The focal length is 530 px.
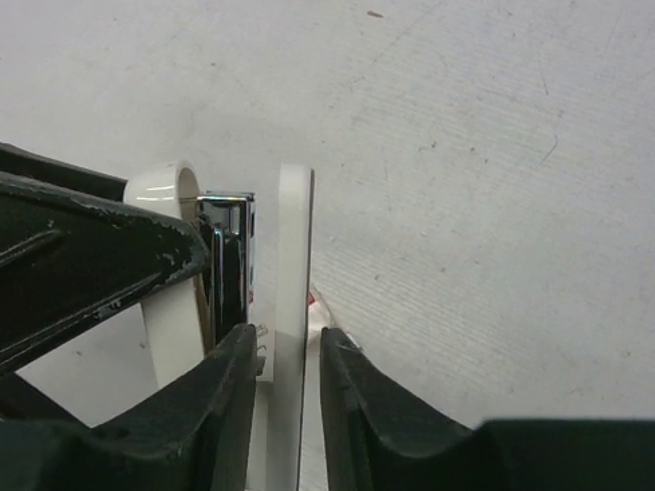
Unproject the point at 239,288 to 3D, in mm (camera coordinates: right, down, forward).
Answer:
(-25, 12, 146)

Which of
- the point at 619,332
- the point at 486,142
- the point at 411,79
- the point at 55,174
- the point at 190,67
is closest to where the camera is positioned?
the point at 55,174

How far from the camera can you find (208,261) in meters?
0.14

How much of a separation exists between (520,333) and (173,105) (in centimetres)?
29.1

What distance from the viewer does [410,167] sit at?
0.34 m

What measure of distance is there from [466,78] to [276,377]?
27.7 cm

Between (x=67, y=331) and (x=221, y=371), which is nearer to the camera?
(x=221, y=371)

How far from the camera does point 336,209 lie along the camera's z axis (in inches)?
13.57

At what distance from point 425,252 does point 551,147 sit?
0.10 metres

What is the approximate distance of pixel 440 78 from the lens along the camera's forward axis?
1.175ft

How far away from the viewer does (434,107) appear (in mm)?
353

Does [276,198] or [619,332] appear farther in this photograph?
[276,198]

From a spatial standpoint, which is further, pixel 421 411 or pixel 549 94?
pixel 549 94

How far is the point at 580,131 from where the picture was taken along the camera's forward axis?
12.91 inches

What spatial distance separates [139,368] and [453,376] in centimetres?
20.0

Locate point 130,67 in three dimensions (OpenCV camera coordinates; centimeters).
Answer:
(-15.8, -14.2, 41.9)

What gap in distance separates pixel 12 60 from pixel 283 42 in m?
0.25

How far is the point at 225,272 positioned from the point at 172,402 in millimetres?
60

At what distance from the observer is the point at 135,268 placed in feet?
0.43

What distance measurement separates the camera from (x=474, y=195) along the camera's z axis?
12.94 inches

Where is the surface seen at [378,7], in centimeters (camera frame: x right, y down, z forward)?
(3.6, -17.0, 38.6)

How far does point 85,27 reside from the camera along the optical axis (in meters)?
0.44

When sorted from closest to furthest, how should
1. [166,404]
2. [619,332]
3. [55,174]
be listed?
[166,404], [55,174], [619,332]
